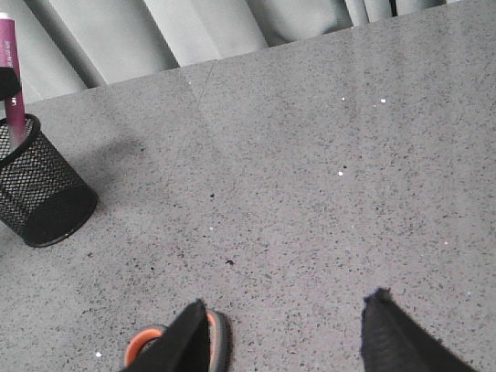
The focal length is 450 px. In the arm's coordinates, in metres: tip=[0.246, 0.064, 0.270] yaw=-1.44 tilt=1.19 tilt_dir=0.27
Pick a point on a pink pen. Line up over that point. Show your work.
Pink pen: at (4, 22)
Where the gripper would land: below the picture
Gap right in the picture ≈ -0.244 m
Gap up in the picture ≈ 0.341 m
Picture right, in the arm's axes = (cos(yaw), sin(yaw)) = (cos(-1.44), sin(-1.44)) = (0.130, -0.991)
Picture up, in the arm's axes = (-sin(yaw), cos(yaw)) = (0.991, 0.130)
Move = gap right * picture right + gap up * picture up = -0.244 * (0.130, -0.991) + 0.341 * (0.991, 0.130) = (0.306, 0.286) m
New position = tip + move = (0.246, 0.064) + (0.306, 0.286) = (0.552, 0.350) m
Distance to move = sqrt(0.306^2 + 0.286^2) = 0.419 m
Lined up already (within 0.02 m)? 0.419 >= 0.02, so no
